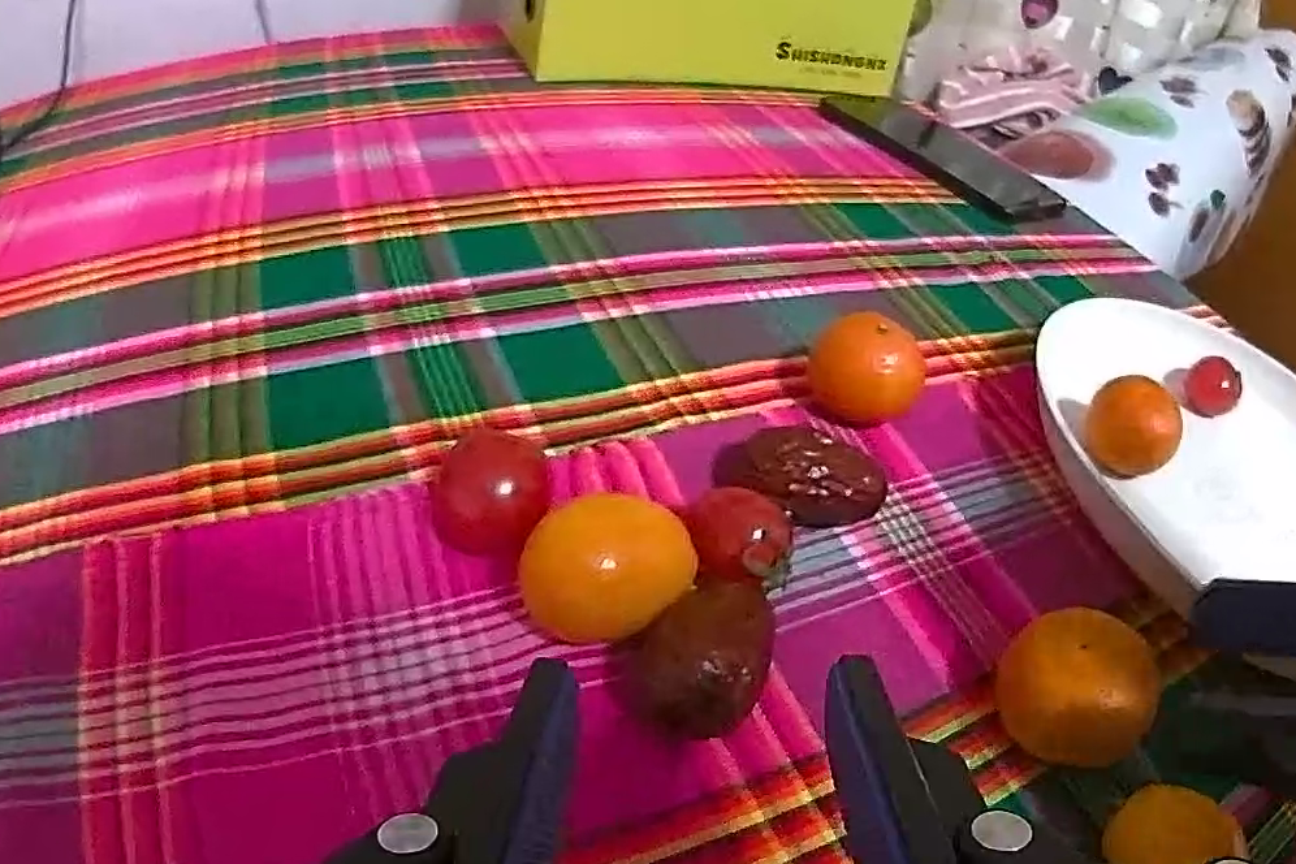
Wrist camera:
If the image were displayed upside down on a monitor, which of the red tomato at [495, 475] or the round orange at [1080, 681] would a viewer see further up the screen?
the round orange

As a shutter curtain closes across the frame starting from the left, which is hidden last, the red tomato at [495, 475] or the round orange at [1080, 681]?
the round orange

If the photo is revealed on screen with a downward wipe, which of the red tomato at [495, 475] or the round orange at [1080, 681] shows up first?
the red tomato

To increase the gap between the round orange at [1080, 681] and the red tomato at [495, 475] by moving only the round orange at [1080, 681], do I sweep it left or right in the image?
right

